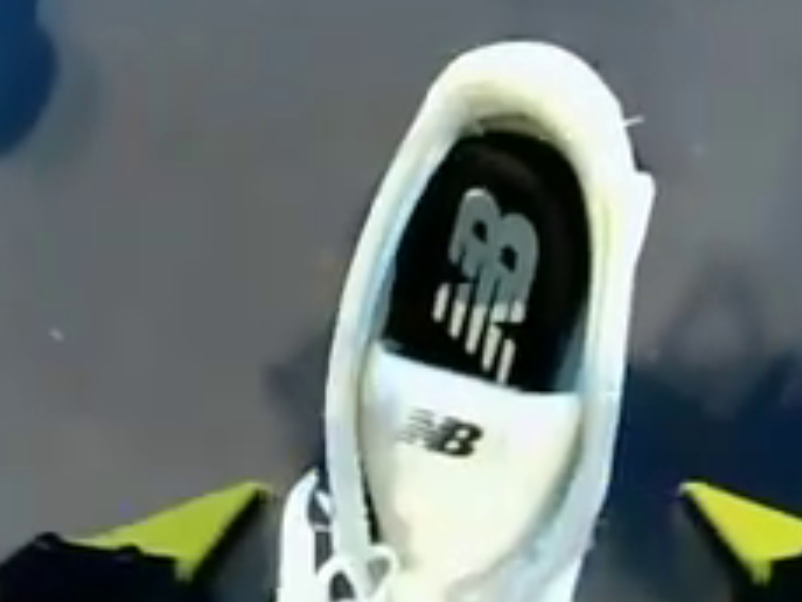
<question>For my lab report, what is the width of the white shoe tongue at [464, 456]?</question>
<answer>0.052 m</answer>
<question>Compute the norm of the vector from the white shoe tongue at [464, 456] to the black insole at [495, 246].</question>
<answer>0.077 m</answer>
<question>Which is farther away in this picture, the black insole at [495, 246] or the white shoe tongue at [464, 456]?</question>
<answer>the black insole</answer>
